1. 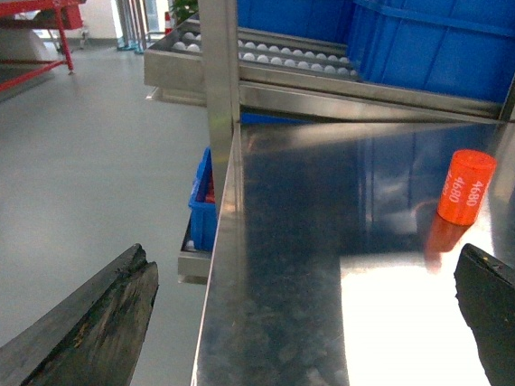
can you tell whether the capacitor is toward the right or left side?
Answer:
right
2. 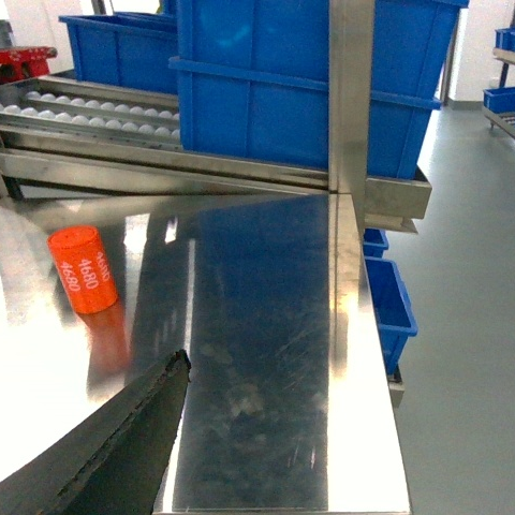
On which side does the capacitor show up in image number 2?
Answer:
left
